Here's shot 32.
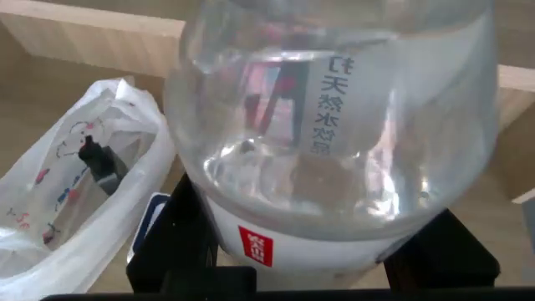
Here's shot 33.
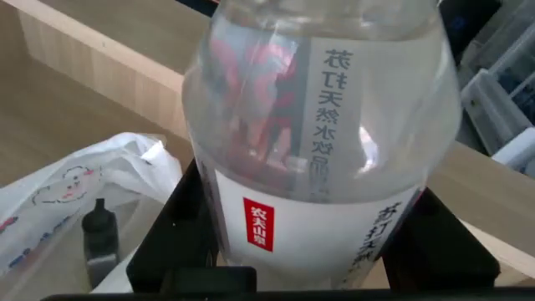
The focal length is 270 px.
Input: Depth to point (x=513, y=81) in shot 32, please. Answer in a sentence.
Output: It's 0.279m away.
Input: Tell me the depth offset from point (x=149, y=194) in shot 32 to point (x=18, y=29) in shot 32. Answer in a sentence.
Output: It's 0.219m deeper.
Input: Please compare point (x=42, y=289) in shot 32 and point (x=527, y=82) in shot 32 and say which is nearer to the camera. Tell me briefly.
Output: Point (x=527, y=82) in shot 32, it seems.
